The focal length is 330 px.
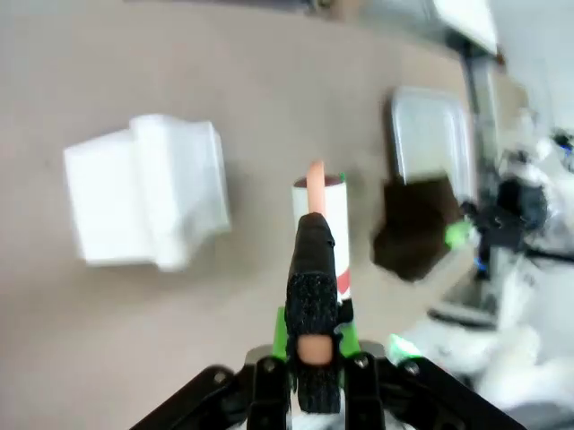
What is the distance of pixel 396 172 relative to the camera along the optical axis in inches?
21.02

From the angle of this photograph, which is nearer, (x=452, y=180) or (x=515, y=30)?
(x=452, y=180)

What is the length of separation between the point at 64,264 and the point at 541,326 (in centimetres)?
384.8

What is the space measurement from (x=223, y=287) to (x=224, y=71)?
0.784 feet

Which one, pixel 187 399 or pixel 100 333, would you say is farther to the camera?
pixel 100 333

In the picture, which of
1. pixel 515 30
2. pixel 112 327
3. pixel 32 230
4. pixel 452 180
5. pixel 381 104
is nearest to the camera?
pixel 32 230

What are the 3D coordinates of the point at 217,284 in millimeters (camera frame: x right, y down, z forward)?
(-76, 71, 346)

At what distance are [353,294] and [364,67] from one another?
360mm

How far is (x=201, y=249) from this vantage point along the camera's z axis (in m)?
0.33

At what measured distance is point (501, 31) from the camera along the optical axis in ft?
8.09

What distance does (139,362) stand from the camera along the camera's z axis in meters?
0.29

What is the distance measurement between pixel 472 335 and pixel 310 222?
0.78 m

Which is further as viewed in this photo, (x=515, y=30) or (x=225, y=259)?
(x=515, y=30)

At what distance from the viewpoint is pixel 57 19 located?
0.21m

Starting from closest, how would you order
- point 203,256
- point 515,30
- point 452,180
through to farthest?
point 203,256 → point 452,180 → point 515,30

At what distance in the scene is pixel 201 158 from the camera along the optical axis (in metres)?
0.29

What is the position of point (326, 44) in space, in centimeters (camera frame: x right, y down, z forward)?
(5.5, -25.1, 41.8)

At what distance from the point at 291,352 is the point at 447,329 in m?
0.82

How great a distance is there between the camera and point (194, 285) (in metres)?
0.33

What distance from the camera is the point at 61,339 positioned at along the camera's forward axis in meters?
0.24

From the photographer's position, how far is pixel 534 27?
7.033ft

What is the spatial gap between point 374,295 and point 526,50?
3441 millimetres

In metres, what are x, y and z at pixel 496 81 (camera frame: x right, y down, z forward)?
(1.220, -0.806, 1.509)
